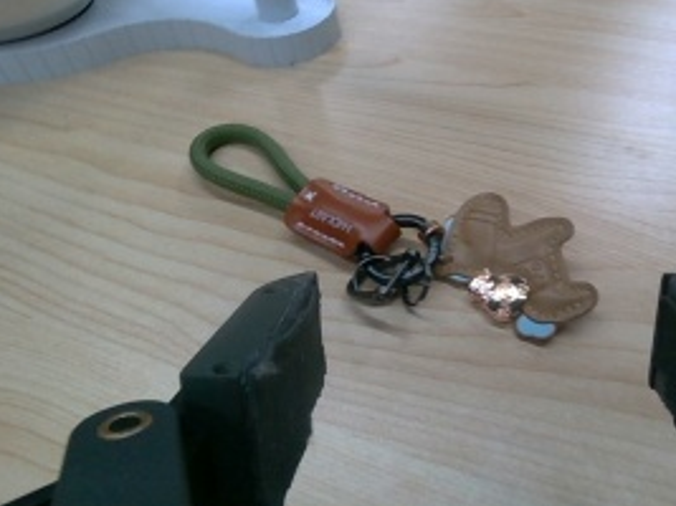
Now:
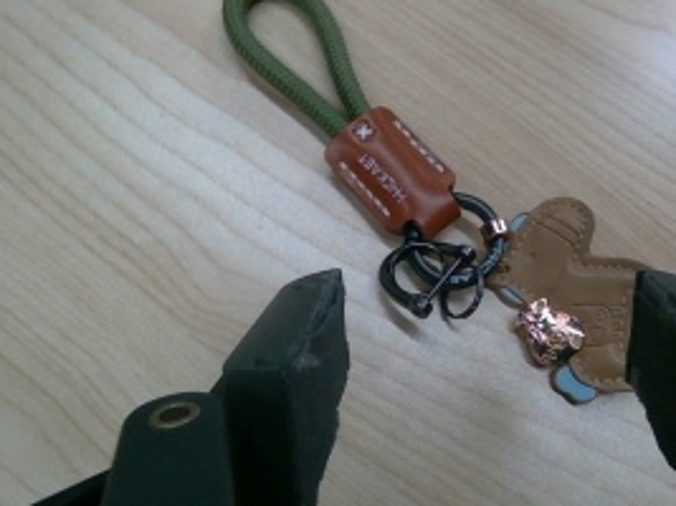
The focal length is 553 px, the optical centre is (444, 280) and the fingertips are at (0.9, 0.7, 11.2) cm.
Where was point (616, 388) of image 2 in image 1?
[569, 317]
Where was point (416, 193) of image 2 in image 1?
[361, 224]
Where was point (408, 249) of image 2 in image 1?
[364, 265]
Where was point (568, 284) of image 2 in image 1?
[502, 253]
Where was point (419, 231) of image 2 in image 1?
[369, 250]
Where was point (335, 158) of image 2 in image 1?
[293, 221]
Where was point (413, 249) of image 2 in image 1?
[368, 264]
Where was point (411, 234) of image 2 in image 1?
[363, 254]
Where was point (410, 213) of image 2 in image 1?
[359, 237]
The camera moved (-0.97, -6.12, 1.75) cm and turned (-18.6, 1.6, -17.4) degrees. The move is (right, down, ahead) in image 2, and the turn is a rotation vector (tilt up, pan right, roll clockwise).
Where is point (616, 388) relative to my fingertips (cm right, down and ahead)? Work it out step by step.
Match in image 1: (569, 317)
Lens distortion: small
Without the rotation = (569, 317) rotated by (18.6, -1.6, 17.4) degrees = (566, 172)
Disparity in y = 172 - 388 = -216 px
Pixels from centre = 172 - 280 = -108 px
Depth = (focal length * move down - pixels from centre * move ahead) / disparity = (553 * (-6.12) - (-108) * 1.75) / (-216) = (-3384.36 - (-189)) / (-216) = -3195.36 / (-216) = 14.8 cm
Right of the camera = (x - centre x) * depth / focal length = (616 - 444) * 14.8 / 553 = 4.6 cm
Down from the camera = (y - centre y) * depth / focal length = (388 - 280) * 14.8 / 553 = 2.9 cm
Offset = (right, down, depth) - fingertips = (4.6, 2.9, 14.8) - (0.9, 0.7, 11.2) = (3.7, 2.2, 3.6) cm
Would the fingertips close on that exact spot? no
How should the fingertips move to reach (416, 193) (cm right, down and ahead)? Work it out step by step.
Match in image 1: (361, 224)
Lens distortion: small
Without the rotation = (361, 224) rotated by (18.6, -1.6, 17.4) degrees = (388, 3)
Disparity in y = 3 - 193 = -190 px
Pixels from centre = 3 - 280 = -277 px
Depth = (focal length * move down - pixels from centre * move ahead) / disparity = (553 * (-6.12) - (-277) * 1.75) / (-190) = (-3384.36 - (-484.75)) / (-190) = -2899.61 / (-190) = 15.3 cm
Right of the camera = (x - centre x) * depth / focal length = (416 - 444) * 15.3 / 553 = -0.8 cm
Down from the camera = (y - centre y) * depth / focal length = (193 - 280) * 15.3 / 553 = -2.4 cm
Offset = (right, down, depth) - fingertips = (-0.8, -2.4, 15.3) - (0.9, 0.7, 11.2) = (-1.7, -3.1, 4.1) cm
Would the fingertips close on that exact spot? no
